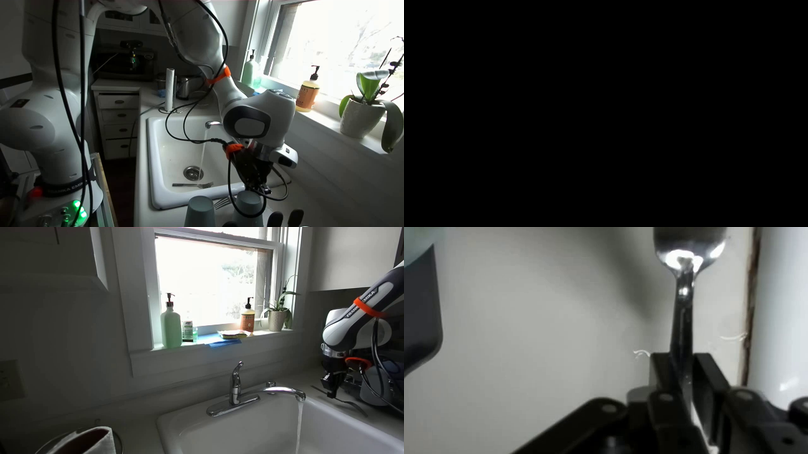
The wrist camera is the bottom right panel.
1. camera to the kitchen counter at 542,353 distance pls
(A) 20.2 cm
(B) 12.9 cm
(A)
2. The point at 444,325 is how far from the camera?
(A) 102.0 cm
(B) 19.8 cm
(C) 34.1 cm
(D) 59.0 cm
(B)
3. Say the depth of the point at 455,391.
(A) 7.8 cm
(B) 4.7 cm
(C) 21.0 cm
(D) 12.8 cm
(C)
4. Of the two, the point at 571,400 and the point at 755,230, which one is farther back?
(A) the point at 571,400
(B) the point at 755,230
(A)
